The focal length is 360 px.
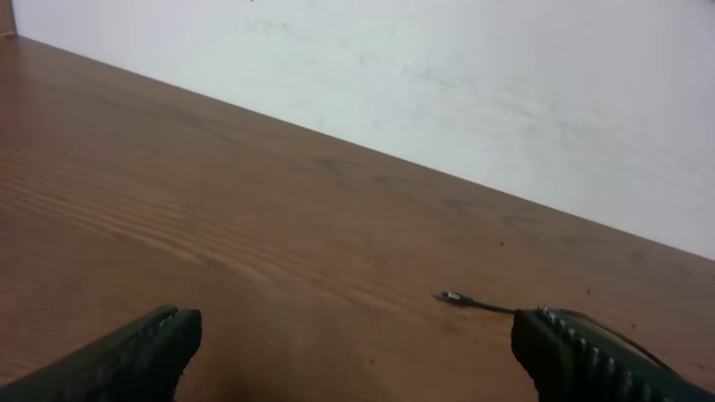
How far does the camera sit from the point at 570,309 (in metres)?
0.41

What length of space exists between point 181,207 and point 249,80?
11.17 inches

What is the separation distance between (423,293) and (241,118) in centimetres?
39.2

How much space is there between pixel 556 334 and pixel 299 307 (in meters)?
0.25

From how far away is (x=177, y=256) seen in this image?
12.11 inches

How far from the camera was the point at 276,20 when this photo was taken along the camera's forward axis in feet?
1.71

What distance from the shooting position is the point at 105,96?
0.50m

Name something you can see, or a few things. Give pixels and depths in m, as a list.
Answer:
- white wall [447, 67]: 0.540 m

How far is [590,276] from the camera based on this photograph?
0.49 meters

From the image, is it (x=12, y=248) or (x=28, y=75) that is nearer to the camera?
(x=12, y=248)

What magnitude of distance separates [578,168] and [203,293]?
60.1 cm

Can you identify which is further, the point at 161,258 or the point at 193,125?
the point at 193,125

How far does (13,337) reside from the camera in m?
0.22

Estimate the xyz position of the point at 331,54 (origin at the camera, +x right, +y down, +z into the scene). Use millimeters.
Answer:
(-44, -220, 539)

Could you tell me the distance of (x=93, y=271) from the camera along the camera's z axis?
0.888ft

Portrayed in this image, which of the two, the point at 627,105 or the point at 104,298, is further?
the point at 627,105

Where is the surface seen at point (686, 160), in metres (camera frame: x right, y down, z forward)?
(0.539, -0.069, 0.593)

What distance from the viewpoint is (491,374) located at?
30.2 cm
